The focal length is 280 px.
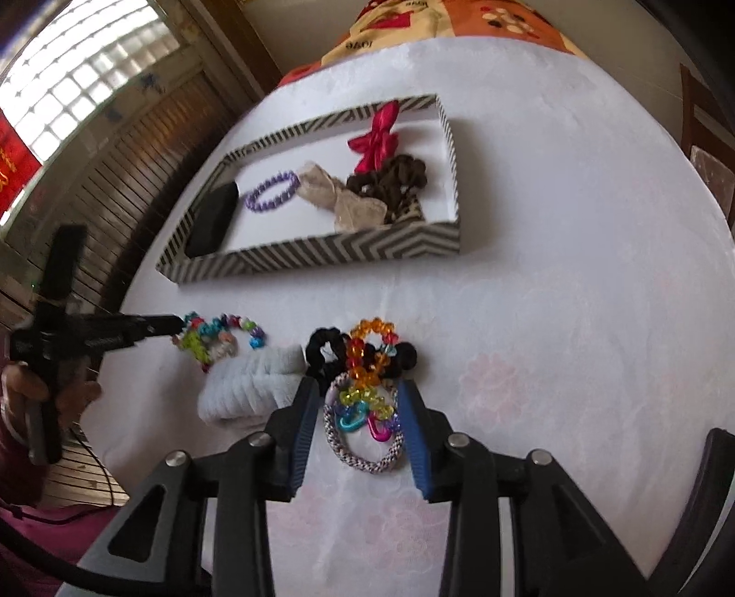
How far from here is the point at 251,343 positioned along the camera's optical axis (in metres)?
0.209

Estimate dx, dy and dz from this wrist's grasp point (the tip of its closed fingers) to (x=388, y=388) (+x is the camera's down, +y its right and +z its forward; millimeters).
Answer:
(4, 18, 21)

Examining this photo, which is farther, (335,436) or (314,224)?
(314,224)

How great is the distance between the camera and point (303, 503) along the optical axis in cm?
15.0

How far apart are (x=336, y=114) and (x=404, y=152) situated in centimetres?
11.8

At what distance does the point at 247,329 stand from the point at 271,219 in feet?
0.427

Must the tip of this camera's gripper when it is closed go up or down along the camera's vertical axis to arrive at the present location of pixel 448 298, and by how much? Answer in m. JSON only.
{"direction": "up", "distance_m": 0.046}

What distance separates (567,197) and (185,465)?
296mm

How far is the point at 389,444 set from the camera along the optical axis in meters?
0.151

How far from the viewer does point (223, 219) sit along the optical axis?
0.298 metres

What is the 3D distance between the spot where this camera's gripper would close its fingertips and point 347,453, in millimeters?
49

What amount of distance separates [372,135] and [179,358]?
0.311m

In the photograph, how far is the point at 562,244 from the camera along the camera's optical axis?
16.3 cm

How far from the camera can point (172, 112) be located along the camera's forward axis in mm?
431

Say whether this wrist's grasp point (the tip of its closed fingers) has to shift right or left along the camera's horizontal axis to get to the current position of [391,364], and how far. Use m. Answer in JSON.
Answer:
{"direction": "right", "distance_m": 0.019}

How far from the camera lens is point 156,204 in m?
0.477

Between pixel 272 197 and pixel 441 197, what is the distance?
0.195 m

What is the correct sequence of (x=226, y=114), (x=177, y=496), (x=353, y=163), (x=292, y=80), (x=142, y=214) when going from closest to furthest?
(x=177, y=496) < (x=353, y=163) < (x=292, y=80) < (x=142, y=214) < (x=226, y=114)

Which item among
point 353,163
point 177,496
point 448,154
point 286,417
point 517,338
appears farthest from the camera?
point 353,163

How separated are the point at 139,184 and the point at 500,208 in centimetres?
64.8

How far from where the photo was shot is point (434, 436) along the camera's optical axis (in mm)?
80

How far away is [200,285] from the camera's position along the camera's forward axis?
0.281m

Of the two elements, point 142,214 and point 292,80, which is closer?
point 292,80

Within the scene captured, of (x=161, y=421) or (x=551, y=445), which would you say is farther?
(x=161, y=421)

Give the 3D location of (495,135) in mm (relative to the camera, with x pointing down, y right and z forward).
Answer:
(-195, 154, 233)

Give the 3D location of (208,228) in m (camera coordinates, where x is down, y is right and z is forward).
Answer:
(-0.099, -0.169, 0.284)

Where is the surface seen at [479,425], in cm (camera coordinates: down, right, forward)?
(6.3, 7.1, 13.9)
